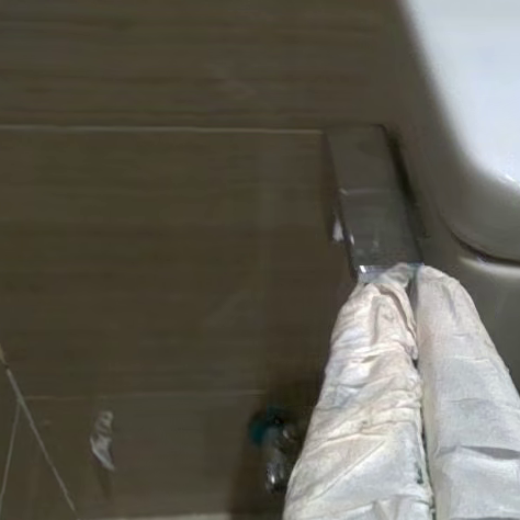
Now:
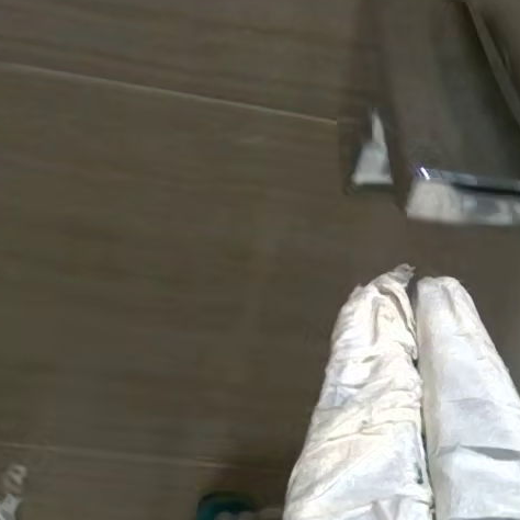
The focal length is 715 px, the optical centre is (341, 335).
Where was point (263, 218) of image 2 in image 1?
[268, 205]
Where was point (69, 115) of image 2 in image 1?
[115, 155]
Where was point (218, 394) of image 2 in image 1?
[252, 337]
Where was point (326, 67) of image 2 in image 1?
[298, 93]
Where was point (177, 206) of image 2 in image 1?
[202, 206]
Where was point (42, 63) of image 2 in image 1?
[91, 122]
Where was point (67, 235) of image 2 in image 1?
[123, 238]
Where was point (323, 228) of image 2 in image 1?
[313, 205]
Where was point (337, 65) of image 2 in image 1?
[306, 91]
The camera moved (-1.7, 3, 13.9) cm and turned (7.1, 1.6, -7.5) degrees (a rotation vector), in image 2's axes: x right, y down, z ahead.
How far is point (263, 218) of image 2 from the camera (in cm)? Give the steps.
In image 1: (268, 205)
Lens distortion: small
Corrected for the turn = (268, 205) rotated by (-7.1, -1.6, 7.5) degrees = (261, 285)
Shift in y = 285 − 218 = 67 px
Pixels from centre = 285 − 335 = -50 px
Depth = (focal length × move down − pixels from centre × move ahead) ÷ shift = (715 × 3 − (-50) × 13.9) ÷ 67 = (2145 − (-695)) ÷ 67 = 2840 ÷ 67 = 42.4 cm
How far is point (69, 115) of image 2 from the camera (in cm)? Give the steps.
In image 1: (115, 155)
Lens distortion: small
Corrected for the turn = (115, 155) rotated by (-7.1, -1.6, 7.5) degrees = (118, 217)
Shift in y = 217 − 115 = 102 px
Pixels from centre = 217 − 335 = -118 px
Depth = (focal length × move down − pixels from centre × move ahead) ÷ shift = (715 × 3 − (-118) × 13.9) ÷ 102 = (2145 − (-1640.2)) ÷ 102 = 3785.2 ÷ 102 = 37.1 cm
